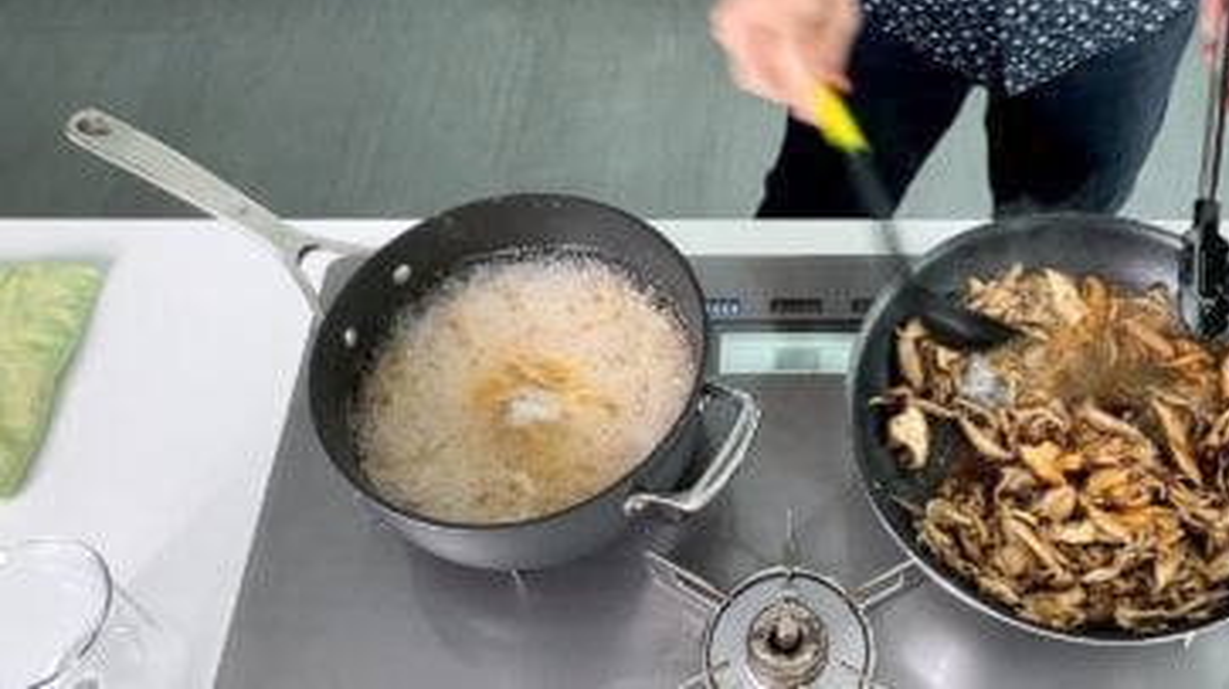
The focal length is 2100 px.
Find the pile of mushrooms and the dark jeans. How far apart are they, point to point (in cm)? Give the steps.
Pile of mushrooms: at (1088, 456), depth ≈ 133.8 cm
Dark jeans: at (1020, 130), depth ≈ 178.7 cm
Gap across the image ≈ 22.9 cm
Depth gap = 178.7 - 133.8 = 44.9 cm
Distance = √(gap across the image² + depth gap²) = √(22.9² + 44.9²) = 50.4 cm
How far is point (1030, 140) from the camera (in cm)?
179.3
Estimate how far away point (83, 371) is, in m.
1.460
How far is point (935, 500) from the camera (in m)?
1.316
